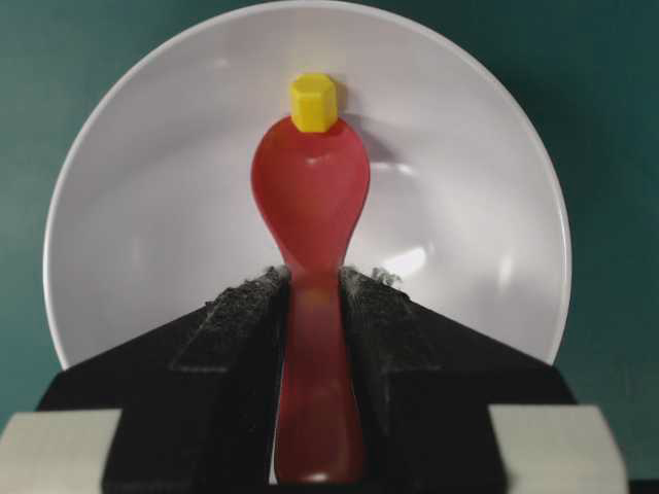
For this image, determine the depth of the spot at column 252, row 131. Answer in mm.
Answer: 237 millimetres
please estimate depth for the spot at column 248, row 19
Answer in mm.
Answer: 198 millimetres
Pick the farther one: the spot at column 73, row 274 or the spot at column 583, row 388.
Answer: the spot at column 583, row 388
The spot at column 15, row 46 is how far from the camera in mm?
Answer: 280 millimetres
